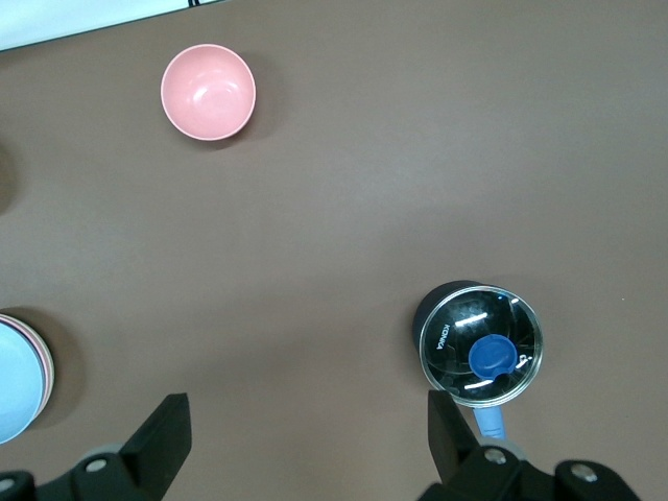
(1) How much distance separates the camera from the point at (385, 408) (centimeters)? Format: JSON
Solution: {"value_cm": 65.8}
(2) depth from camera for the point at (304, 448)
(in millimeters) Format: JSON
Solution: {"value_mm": 667}
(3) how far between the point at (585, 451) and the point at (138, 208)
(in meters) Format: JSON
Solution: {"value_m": 0.827}
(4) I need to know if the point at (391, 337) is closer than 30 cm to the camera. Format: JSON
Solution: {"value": false}
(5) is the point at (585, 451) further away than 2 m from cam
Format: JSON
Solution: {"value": false}
